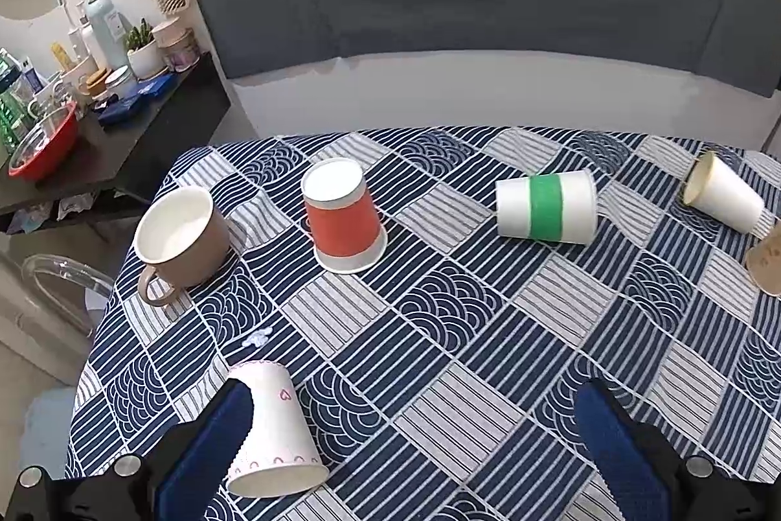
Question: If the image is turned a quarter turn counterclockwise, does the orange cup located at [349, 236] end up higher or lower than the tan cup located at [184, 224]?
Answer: Higher

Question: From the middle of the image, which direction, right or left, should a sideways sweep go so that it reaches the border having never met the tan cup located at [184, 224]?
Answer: Right

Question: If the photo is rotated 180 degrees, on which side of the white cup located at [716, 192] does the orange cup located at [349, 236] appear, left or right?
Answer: Right

